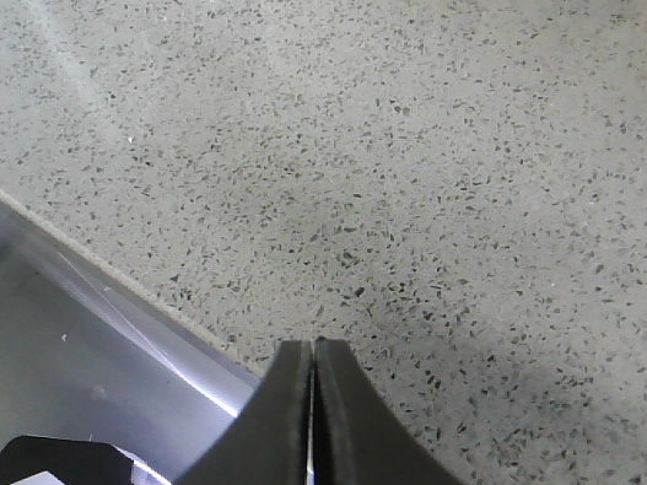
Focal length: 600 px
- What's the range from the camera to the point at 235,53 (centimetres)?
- ~25.9 centimetres
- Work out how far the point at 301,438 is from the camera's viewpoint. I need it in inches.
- ~3.2 inches
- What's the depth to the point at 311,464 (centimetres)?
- ~10.3 centimetres
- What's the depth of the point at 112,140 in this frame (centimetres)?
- ~24.1 centimetres
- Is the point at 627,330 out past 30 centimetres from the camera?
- no
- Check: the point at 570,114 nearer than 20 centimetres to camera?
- no
